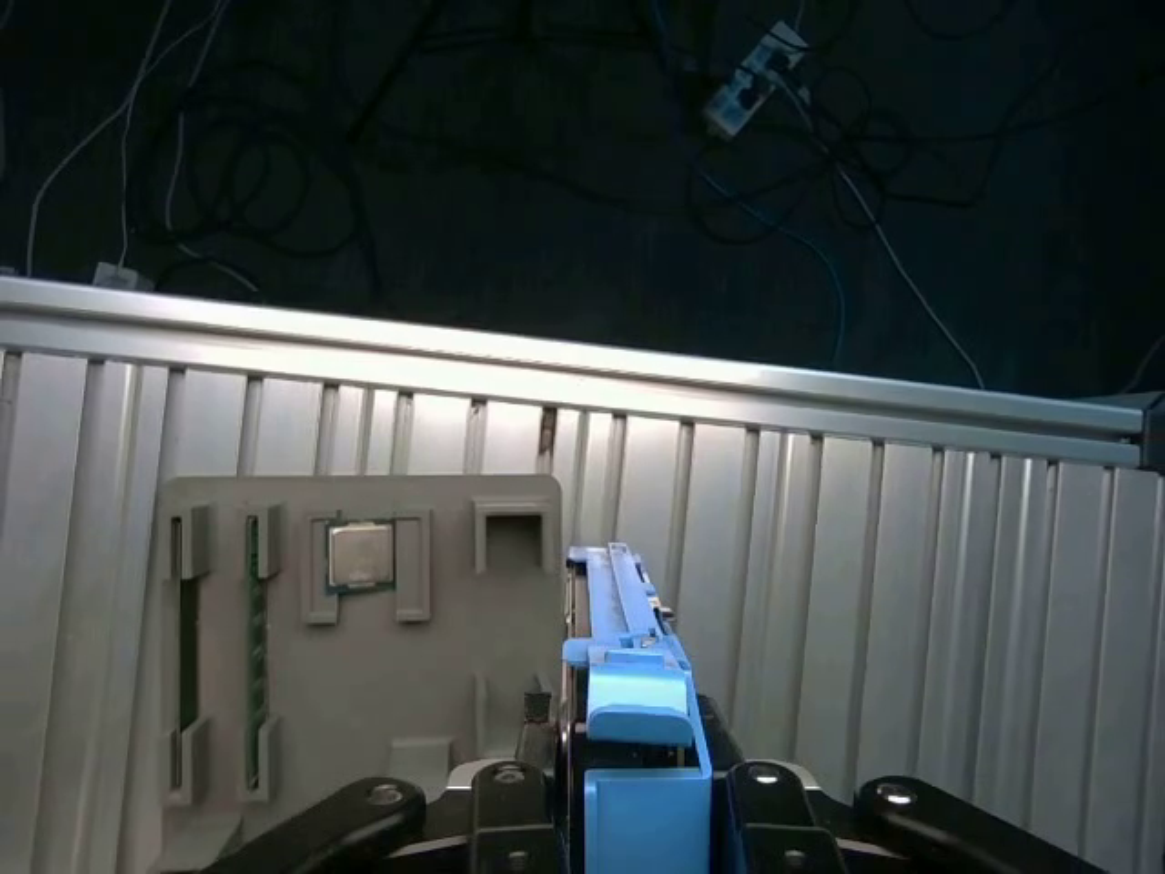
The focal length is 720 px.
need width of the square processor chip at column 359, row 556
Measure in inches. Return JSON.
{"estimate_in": 1.3}
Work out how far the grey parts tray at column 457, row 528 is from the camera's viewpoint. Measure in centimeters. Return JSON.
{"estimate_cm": 39.1}
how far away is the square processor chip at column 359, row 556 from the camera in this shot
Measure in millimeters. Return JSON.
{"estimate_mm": 375}
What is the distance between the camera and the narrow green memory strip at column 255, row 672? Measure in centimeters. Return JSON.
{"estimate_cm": 35.8}
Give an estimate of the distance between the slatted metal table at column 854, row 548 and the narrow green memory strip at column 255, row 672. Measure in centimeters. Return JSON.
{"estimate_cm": 33.9}
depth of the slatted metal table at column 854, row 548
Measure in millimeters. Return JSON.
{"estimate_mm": 432}
